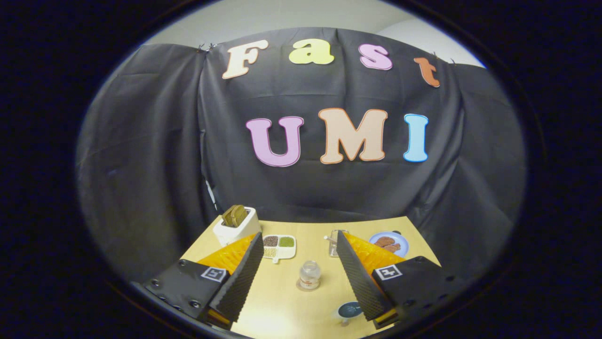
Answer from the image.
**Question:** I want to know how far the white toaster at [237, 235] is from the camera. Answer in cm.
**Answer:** 46.1 centimeters.

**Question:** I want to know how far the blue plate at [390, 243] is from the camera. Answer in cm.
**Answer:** 53.3 centimeters.

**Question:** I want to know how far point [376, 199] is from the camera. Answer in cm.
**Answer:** 80.4 centimeters.

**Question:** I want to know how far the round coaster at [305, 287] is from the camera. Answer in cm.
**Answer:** 37.0 centimeters.

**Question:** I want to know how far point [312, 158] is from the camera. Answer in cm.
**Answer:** 75.1 centimeters.

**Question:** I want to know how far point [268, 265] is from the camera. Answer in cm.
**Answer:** 48.4 centimeters.

